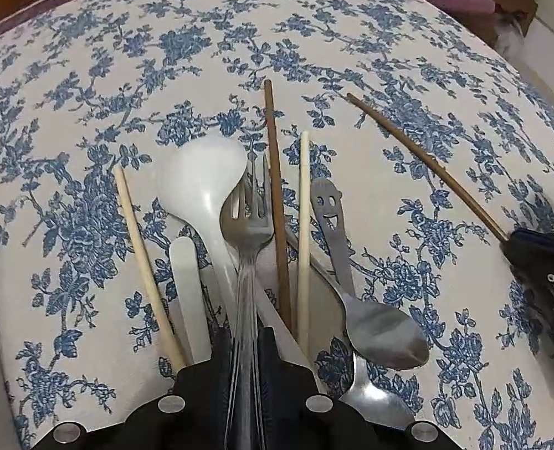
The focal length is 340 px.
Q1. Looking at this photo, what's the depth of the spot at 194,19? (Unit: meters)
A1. 0.302 m from the camera.

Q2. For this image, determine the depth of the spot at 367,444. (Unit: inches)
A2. I'd estimate 2.4 in.

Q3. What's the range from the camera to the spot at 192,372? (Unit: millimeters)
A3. Around 90 mm.

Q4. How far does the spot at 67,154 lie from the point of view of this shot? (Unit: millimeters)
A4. Somewhere near 202 mm.

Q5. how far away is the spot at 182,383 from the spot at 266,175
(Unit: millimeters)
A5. About 136 mm.

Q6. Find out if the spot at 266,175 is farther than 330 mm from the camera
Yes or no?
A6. no

